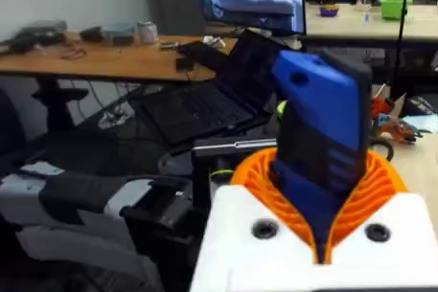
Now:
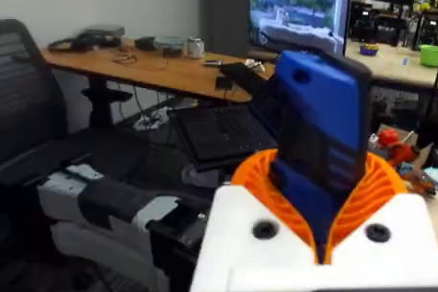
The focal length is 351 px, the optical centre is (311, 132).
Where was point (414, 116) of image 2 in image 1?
[383, 72]
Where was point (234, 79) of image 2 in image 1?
[194, 59]
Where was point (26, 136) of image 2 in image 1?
out of view
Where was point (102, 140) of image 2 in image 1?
[65, 143]
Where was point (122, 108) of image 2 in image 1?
[81, 107]
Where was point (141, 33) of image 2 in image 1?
[85, 23]
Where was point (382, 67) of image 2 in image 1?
[345, 26]
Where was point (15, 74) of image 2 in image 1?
out of view
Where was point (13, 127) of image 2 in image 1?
out of view
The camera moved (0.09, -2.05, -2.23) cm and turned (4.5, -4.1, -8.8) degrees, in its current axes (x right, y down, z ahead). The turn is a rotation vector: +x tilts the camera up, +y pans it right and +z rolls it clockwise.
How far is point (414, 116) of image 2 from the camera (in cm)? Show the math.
Same point in image 1: (383, 72)
Lens distortion: small
Without the rotation = (383, 72) rotated by (-4.5, 4.1, 8.8) degrees = (415, 113)
Shift in y = 113 - 116 = -3 px, too small to triangulate
Depth by eye ~ 268.8 cm
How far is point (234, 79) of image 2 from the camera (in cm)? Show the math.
Same point in image 1: (194, 59)
Lens distortion: small
Without the rotation = (194, 59) rotated by (-4.5, 4.1, 8.8) degrees = (233, 74)
Shift in y = 74 - 79 = -5 px, too small to triangulate
Depth by eye ~ 157.7 cm
